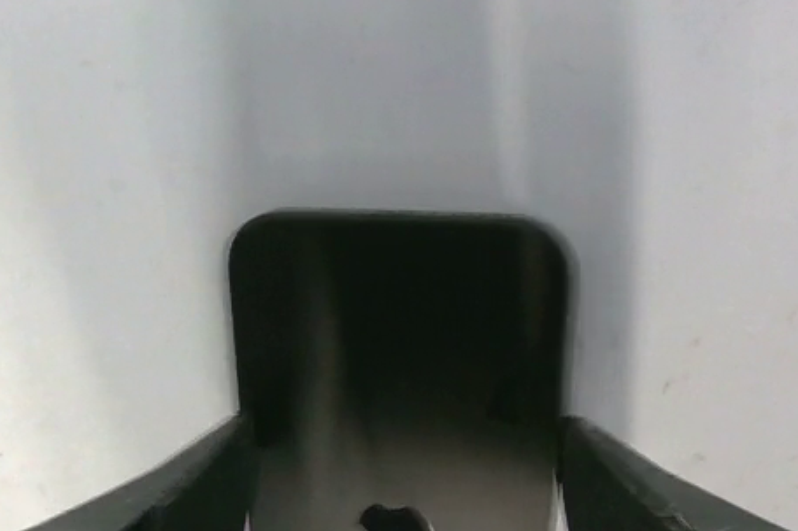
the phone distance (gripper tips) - 2 centimeters
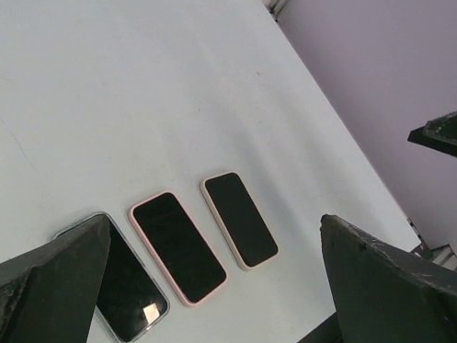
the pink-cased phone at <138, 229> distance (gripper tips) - 33 centimeters
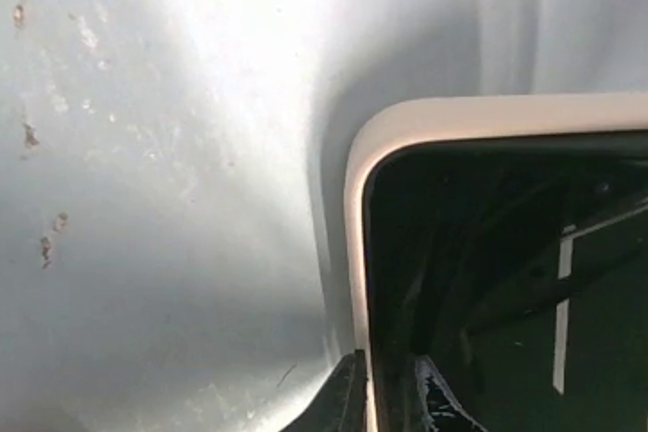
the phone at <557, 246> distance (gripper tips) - 5 centimeters
